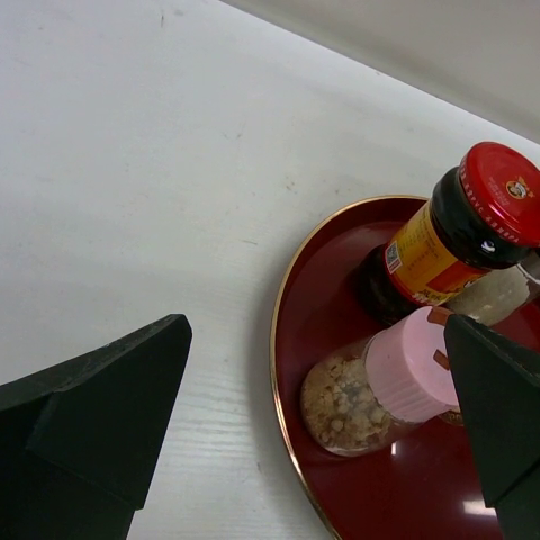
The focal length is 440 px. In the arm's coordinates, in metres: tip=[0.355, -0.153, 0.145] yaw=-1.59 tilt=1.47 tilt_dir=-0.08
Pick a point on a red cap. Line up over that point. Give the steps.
Red cap: at (506, 188)
Where the gripper would land: (218, 418)
Error right in the picture ~ 0.102 m
Error up in the picture ~ 0.096 m
Picture right, in the arm's axes = (cos(yaw), sin(yaw)) = (cos(-1.59), sin(-1.59)) = (-0.019, -1.000)
Picture up, in the arm's axes = (-sin(yaw), cos(yaw)) = (1.000, -0.019)
Move = error right * picture right + error up * picture up = 0.102 * (-0.019, -1.000) + 0.096 * (1.000, -0.019) = (0.094, -0.104) m
Goal = tip + move = (0.355, -0.153) + (0.094, -0.104) = (0.449, -0.257) m
Distance to move = sqrt(0.094**2 + (-0.104)**2) = 0.140 m
Already lined up (within 0.02 m)? 0.140 >= 0.02, so no
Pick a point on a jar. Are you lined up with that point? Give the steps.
Jar: at (491, 210)
Where the gripper would land: (218, 418)
Error right in the picture ~ 0.090 m
Error up in the picture ~ 0.078 m
Picture right, in the arm's axes = (cos(yaw), sin(yaw)) = (cos(-1.59), sin(-1.59)) = (-0.019, -1.000)
Picture up, in the arm's axes = (-sin(yaw), cos(yaw)) = (1.000, -0.019)
Move = error right * picture right + error up * picture up = 0.090 * (-0.019, -1.000) + 0.078 * (1.000, -0.019) = (0.076, -0.091) m
Goal = tip + move = (0.355, -0.153) + (0.076, -0.091) = (0.431, -0.244) m
Distance to move = sqrt(0.076**2 + (-0.091)**2) = 0.119 m
Lined up (within 0.02 m)? 0.119 >= 0.02, so no
